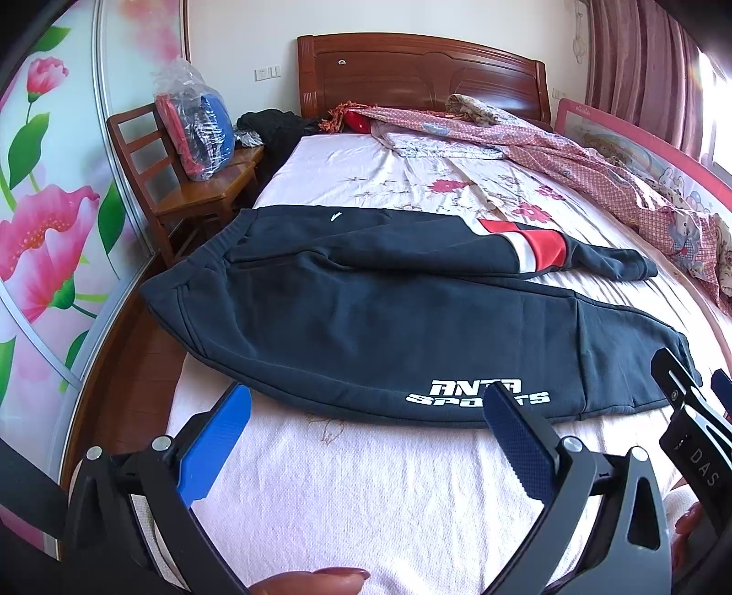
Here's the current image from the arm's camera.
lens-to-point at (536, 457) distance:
6.4 centimeters
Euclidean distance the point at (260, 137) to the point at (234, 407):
157.7 centimeters
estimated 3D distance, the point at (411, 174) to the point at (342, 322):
56.6 centimeters
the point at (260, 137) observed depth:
124.0 centimeters
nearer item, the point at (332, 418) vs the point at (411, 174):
the point at (332, 418)
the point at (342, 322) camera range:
29.9 centimeters
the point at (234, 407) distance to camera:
9.6 centimeters
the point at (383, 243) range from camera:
35.0 centimeters
